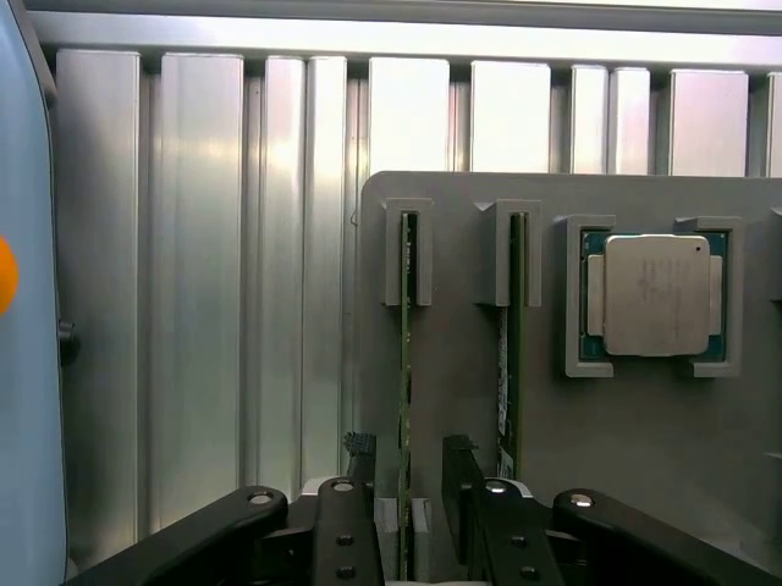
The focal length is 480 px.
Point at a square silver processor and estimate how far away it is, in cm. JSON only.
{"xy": [655, 310], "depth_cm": 16.8}
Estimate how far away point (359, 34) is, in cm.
18.6
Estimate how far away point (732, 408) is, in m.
0.184
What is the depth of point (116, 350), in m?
0.185
